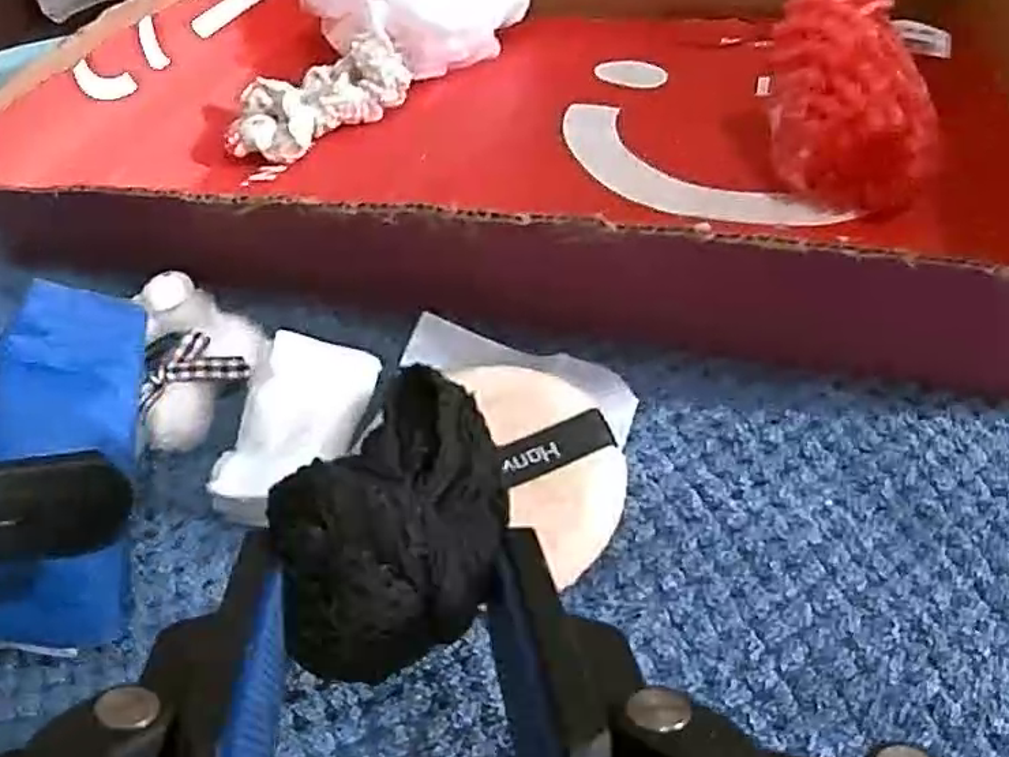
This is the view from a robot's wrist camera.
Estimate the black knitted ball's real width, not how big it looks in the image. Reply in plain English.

40 millimetres

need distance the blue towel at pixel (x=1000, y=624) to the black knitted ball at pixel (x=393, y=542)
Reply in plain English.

121 millimetres

